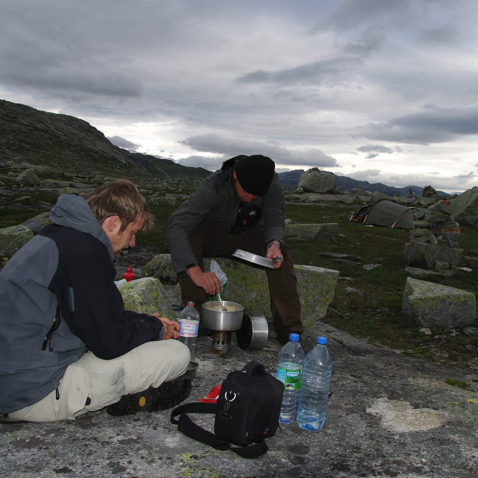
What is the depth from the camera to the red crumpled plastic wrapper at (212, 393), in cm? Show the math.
Edge pixels: (201, 402), (220, 384)
Real span parallel to the image plane ≈ 22.1 cm
Apparent span = √((220 − 201)² + (402 − 384)²) = 26 px
Focal length ≈ 420 px
Depth = focal length × real span / apparent span = 420 × 22.1 / 26 = 357.0 cm
